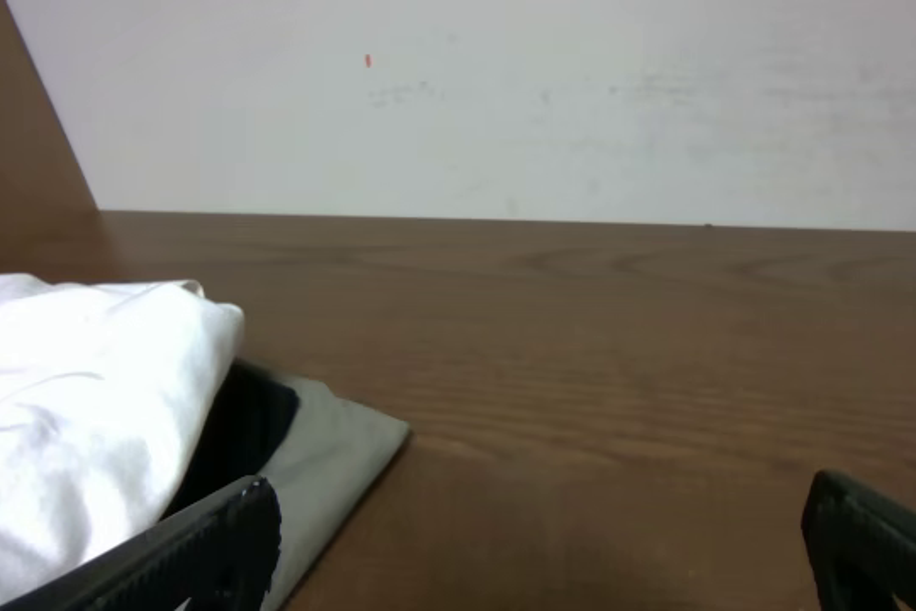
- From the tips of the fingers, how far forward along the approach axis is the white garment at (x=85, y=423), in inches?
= 3.7
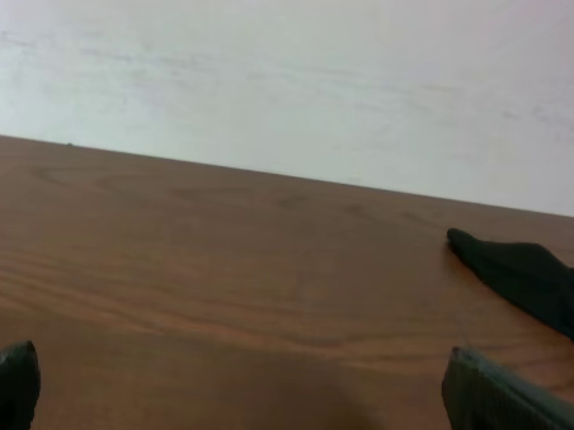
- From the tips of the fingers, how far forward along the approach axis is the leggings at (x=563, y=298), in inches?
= 10.0
